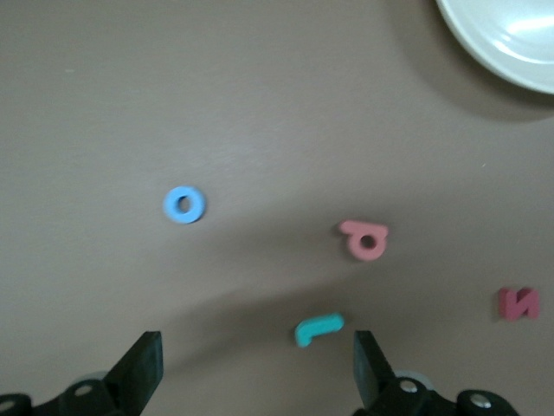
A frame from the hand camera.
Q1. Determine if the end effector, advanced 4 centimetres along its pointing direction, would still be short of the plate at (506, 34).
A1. yes

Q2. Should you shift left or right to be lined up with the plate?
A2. right

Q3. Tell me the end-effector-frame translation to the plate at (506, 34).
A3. right 16.8 centimetres, up 17.9 centimetres and forward 8.4 centimetres

